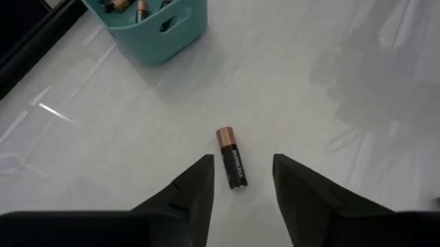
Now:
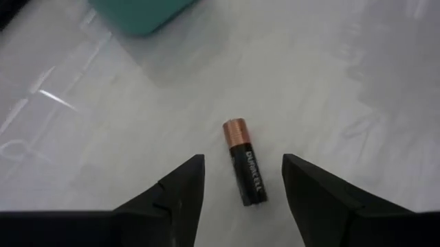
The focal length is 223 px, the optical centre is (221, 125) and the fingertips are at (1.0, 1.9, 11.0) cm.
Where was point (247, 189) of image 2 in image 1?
[233, 176]
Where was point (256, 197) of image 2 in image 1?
[238, 182]
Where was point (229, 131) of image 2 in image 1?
[221, 136]
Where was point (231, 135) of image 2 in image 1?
[222, 139]
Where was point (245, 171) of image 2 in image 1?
[232, 163]
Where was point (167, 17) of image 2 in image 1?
[175, 51]
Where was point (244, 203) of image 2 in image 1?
[230, 187]
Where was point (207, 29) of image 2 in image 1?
[207, 60]
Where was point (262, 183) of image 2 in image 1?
[244, 172]
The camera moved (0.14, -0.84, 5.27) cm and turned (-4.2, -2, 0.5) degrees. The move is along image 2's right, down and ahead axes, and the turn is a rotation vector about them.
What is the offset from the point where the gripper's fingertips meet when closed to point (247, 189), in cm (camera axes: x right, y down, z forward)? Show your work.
Same point in image 1: (233, 176)
Lens distortion: small
Without the rotation = (233, 176) rotated by (4.2, 2, -0.5) degrees = (241, 159)
Disparity in y = 159 - 189 = -30 px
Pixels from centre = 159 - 125 = 34 px
Depth = (focal length · move down - pixels from centre · move ahead) / disparity = (223 · (-0.84) - 34 · 5.27) / (-30) = (-187.32 - 179.18) / (-30) = -366.5 / (-30) = 12.2 cm
Right of the camera = (x - centre x) · depth / focal length = (247 - 221) · 12.2 / 223 = 1.4 cm
Down from the camera = (y - centre y) · depth / focal length = (189 - 125) · 12.2 / 223 = 3.5 cm
Offset = (right, down, depth) - fingertips = (1.4, 3.5, 12.2) - (1.0, 1.9, 11.0) = (0.4, 1.6, 1.2) cm
Between the fingers? no
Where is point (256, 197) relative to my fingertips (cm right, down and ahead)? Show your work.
Same point in image 1: (238, 182)
Lens distortion: small
Without the rotation = (238, 182) rotated by (4.2, 2, -0.5) degrees = (246, 165)
Disparity in y = 165 - 197 = -32 px
Pixels from centre = 165 - 125 = 40 px
Depth = (focal length · move down - pixels from centre · move ahead) / disparity = (223 · (-0.84) - 40 · 5.27) / (-32) = (-187.32 - 210.8) / (-32) = -398.12 / (-32) = 12.4 cm
Right of the camera = (x - centre x) · depth / focal length = (256 - 221) · 12.4 / 223 = 1.9 cm
Down from the camera = (y - centre y) · depth / focal length = (197 - 125) · 12.4 / 223 = 4.0 cm
Offset = (right, down, depth) - fingertips = (1.9, 4.0, 12.4) - (1.0, 1.9, 11.0) = (0.9, 2.1, 1.4) cm
Between the fingers? no
